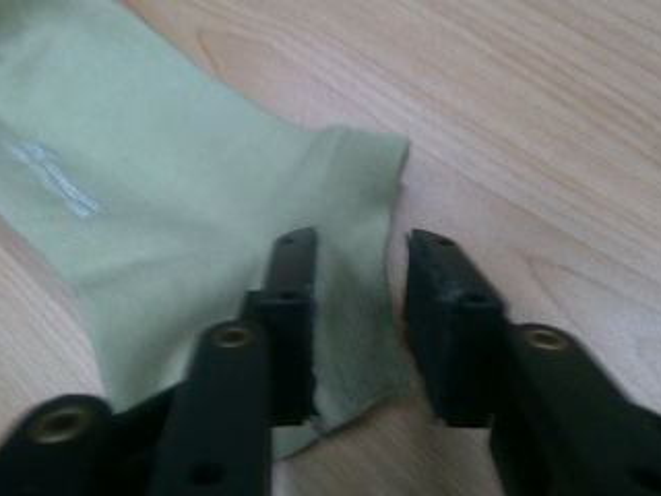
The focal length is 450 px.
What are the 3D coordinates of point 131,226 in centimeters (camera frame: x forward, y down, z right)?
(10.6, -0.5, -4.8)

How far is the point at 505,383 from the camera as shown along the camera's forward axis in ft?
0.227

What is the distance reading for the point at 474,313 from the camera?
72mm

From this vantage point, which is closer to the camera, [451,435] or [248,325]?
[248,325]

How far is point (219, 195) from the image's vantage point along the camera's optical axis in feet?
0.386

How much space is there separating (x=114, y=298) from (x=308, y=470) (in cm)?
5.5

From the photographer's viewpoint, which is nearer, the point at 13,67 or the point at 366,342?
the point at 366,342

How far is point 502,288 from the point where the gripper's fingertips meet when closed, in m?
0.040

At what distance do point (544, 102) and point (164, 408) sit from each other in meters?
0.133

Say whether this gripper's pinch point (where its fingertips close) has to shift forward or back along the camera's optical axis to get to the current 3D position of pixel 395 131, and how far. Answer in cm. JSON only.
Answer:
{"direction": "forward", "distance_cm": 2.4}

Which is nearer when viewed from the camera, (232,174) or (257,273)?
(257,273)

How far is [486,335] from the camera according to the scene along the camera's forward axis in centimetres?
7.3

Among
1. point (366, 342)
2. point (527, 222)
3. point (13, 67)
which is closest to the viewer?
point (366, 342)

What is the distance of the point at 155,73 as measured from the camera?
0.146 meters

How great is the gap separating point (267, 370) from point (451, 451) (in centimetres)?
6.6

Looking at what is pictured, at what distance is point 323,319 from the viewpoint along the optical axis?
0.094m

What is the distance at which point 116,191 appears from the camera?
119 mm

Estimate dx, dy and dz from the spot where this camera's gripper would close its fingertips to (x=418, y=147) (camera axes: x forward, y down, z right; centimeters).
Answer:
(2.2, -3.8, 2.1)

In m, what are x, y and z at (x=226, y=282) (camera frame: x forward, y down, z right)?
(0.098, 0.007, -0.023)

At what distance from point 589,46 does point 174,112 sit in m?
0.132

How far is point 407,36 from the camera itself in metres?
0.149

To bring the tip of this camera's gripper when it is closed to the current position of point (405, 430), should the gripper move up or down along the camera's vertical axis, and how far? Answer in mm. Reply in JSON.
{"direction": "down", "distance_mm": 35}

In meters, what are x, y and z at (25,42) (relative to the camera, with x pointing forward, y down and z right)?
(0.148, -0.070, -0.103)

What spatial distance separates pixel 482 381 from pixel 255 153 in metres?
0.091

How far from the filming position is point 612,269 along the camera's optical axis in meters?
0.119

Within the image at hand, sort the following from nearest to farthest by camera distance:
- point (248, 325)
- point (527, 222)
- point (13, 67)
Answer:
point (248, 325) < point (527, 222) < point (13, 67)

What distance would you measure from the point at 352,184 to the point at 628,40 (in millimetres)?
109
